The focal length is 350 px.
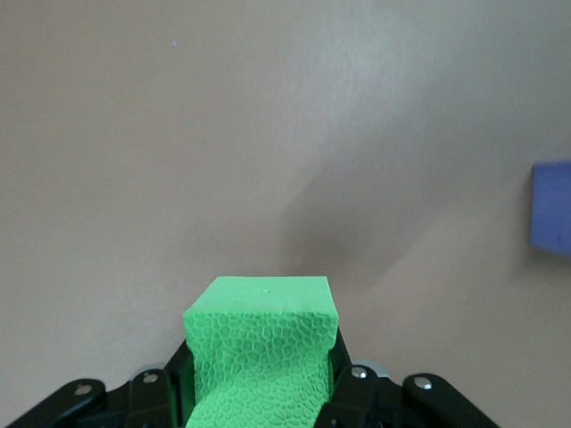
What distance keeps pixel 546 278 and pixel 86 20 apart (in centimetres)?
38.2

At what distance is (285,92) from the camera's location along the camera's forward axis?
9.65 inches

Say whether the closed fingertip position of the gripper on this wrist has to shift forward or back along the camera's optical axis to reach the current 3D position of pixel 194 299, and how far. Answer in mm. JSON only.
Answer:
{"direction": "forward", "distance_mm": 98}

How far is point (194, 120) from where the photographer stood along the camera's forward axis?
0.249 metres

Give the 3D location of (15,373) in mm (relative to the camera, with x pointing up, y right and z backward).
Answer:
(-126, -217, -273)

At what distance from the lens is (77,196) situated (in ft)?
0.845

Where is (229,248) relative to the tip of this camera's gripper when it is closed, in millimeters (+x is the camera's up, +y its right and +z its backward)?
(35, -32, -93)

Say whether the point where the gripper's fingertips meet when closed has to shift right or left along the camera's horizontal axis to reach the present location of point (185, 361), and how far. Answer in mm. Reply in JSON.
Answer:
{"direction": "left", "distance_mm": 26}

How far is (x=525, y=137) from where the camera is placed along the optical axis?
242mm

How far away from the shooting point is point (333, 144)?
0.247 meters

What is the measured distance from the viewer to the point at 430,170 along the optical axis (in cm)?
24.7

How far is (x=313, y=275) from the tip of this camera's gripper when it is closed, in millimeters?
99

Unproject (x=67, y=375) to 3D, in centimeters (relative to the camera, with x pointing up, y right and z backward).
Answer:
(-12.8, -17.5, -27.2)

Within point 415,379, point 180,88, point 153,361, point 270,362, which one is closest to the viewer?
point 415,379

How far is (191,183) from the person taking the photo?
0.254 meters

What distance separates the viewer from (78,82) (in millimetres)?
249

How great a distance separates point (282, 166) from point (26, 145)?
7.57 inches

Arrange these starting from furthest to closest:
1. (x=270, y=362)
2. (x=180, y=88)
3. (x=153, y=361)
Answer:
1. (x=153, y=361)
2. (x=180, y=88)
3. (x=270, y=362)

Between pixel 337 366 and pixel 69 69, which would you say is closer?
pixel 337 366

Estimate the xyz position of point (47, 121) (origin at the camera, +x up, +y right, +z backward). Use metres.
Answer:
(0.069, -0.178, -0.253)

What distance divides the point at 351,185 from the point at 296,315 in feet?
0.464

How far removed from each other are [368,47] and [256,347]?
212 mm

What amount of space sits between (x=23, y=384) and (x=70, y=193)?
0.160 meters

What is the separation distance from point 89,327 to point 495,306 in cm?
31.0

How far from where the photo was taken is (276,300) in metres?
0.141

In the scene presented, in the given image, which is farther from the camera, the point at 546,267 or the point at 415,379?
the point at 546,267

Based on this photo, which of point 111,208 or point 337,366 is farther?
point 111,208
